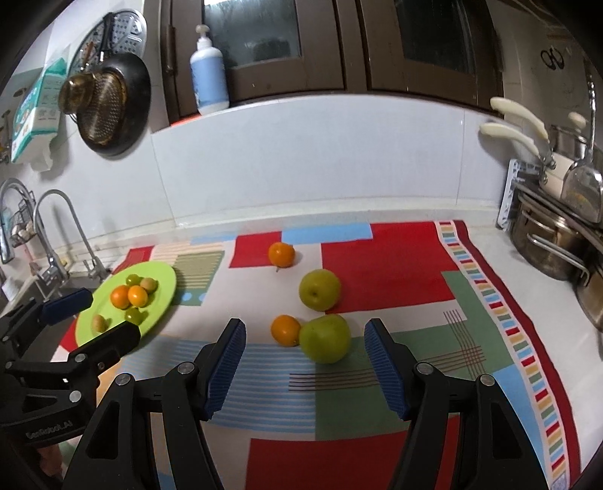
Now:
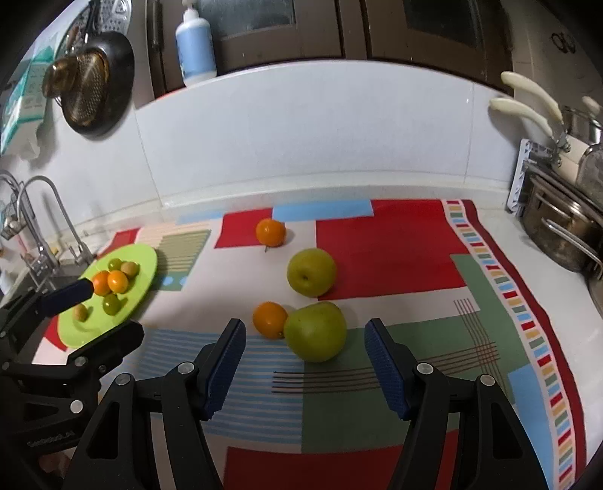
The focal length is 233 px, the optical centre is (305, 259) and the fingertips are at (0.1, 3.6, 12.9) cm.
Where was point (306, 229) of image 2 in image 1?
[313, 251]
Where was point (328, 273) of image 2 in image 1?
[334, 290]
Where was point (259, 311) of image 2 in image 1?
[275, 323]
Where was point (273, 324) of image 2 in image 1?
[288, 334]
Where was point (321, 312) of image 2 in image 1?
[329, 322]
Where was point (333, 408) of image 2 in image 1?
[341, 401]
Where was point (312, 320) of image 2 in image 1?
[322, 329]
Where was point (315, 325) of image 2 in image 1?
[325, 332]
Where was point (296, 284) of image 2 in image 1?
[307, 299]
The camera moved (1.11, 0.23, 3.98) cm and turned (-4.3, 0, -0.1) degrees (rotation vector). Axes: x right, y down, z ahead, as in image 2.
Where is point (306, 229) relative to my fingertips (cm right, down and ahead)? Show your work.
Same point in image 1: (313, 251)
Lens distortion: small
With the camera's turn undone = (313, 251) rotated by (4.3, 0, 0.1) degrees = (313, 233)
Disparity in x = 313 - 306 = 7 px, too small to triangulate
Depth by eye: about 34.3 cm
Right of the camera: about 0.3 cm
Down from the camera: about -4.4 cm
Offset = (right, down, depth) - fingertips = (0.3, -4.4, 34.3) - (0.1, 3.6, 12.9) = (0.2, -8.0, 21.4) cm
Would the fingertips close on that exact spot? no
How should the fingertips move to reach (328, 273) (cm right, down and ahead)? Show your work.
Same point in image 1: (334, 290)
Lens distortion: small
With the camera's turn undone = (334, 290) rotated by (4.3, 0, 0.1) degrees = (334, 272)
Disparity in x = 334 - 328 = 6 px, too small to triangulate
Depth by eye: about 22.1 cm
Right of the camera = (x - centre x) * depth / focal length = (328 - 305) * 22.1 / 233 = 2.2 cm
Down from the camera = (y - centre y) * depth / focal length = (273 - 259) * 22.1 / 233 = 1.3 cm
Offset = (right, down, depth) - fingertips = (2.2, 1.3, 22.1) - (0.1, 3.6, 12.9) = (2.1, -2.3, 9.2) cm
Would the fingertips close on that exact spot? no
